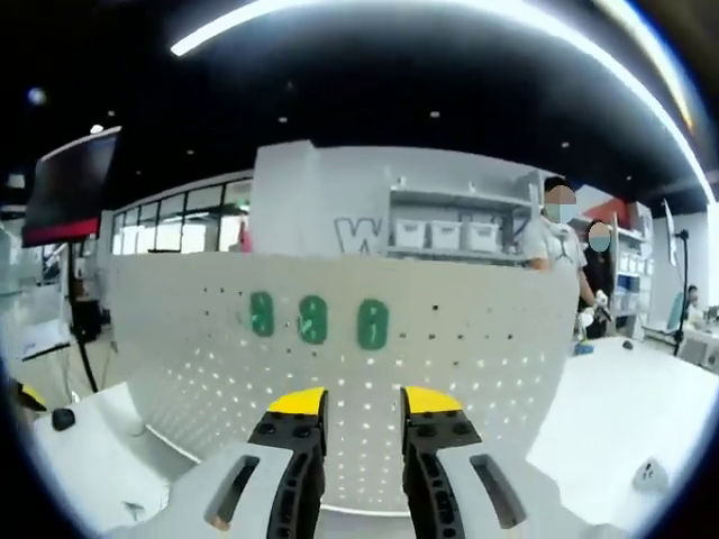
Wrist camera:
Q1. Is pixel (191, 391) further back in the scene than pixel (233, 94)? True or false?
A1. False.

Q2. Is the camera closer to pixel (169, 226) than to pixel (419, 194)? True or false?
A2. False.

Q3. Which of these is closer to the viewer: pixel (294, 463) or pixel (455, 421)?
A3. Pixel (294, 463).

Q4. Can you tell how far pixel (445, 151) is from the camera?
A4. About 8.3 feet.

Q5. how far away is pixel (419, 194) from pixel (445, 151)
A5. About 3.3 feet.

